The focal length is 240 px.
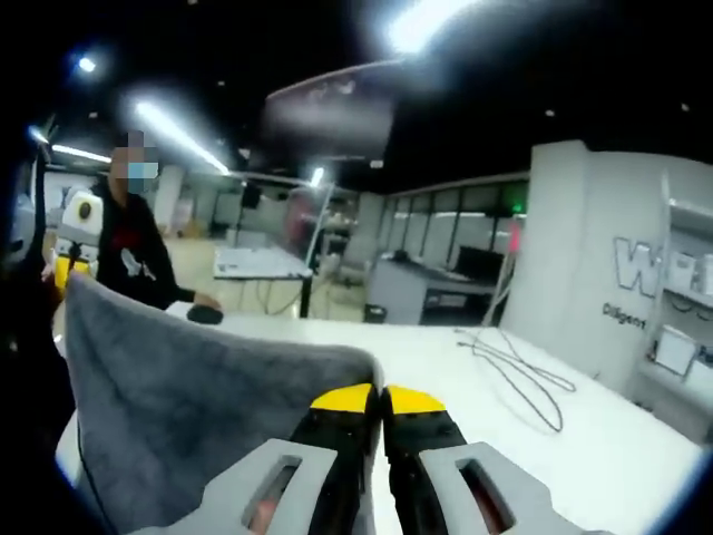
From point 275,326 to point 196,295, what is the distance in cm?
61.3

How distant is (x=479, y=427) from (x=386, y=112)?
70.5cm

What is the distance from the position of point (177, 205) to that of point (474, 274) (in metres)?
5.437

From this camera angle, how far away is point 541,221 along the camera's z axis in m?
1.991

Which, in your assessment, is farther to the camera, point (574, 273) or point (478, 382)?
point (574, 273)

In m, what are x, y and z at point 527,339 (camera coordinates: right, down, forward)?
(1.627, 0.640, 2.017)

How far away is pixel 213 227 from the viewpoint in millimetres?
3751

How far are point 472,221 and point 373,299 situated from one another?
2382mm

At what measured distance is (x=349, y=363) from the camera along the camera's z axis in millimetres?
129

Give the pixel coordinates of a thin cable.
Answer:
(513, 373)

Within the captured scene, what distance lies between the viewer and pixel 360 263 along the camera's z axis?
360.7 centimetres

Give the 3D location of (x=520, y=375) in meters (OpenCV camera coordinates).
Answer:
(0.401, 0.260, 0.504)

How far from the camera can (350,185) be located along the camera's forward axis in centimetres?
482.1

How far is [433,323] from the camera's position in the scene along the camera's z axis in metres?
2.266

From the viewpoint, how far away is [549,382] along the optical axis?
460mm

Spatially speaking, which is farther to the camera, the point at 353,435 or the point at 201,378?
the point at 201,378

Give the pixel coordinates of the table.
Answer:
[602,446]

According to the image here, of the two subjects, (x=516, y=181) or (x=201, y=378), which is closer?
(x=201, y=378)

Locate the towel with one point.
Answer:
(189,412)

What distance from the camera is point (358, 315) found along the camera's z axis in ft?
9.007
